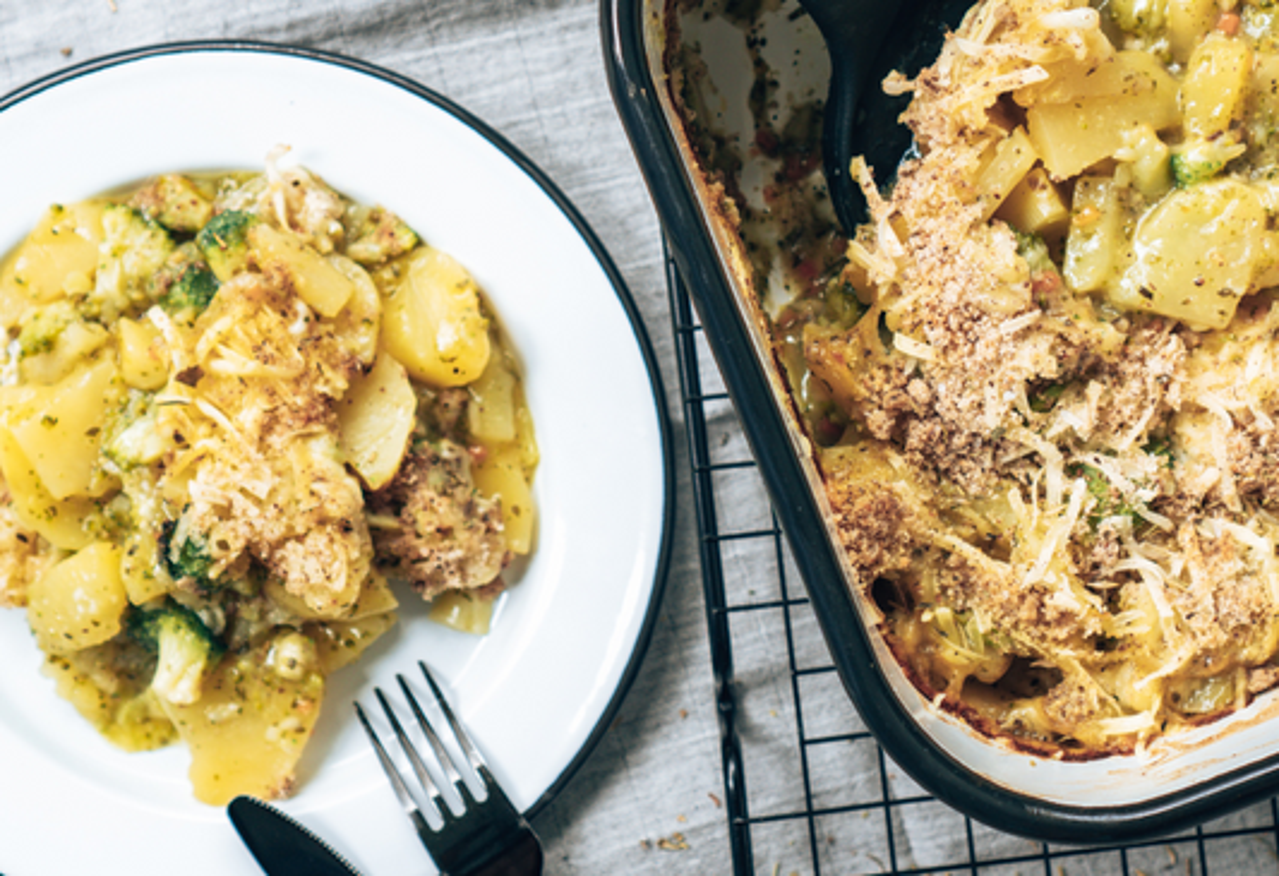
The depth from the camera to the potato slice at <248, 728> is 0.36 m.
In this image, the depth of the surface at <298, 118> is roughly 0.36 m.
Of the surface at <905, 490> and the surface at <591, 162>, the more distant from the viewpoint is the surface at <591, 162>.
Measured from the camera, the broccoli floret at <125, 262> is 0.35 m away.
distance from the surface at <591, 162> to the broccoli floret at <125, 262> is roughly 0.14 m
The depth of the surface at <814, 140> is 0.34 m.
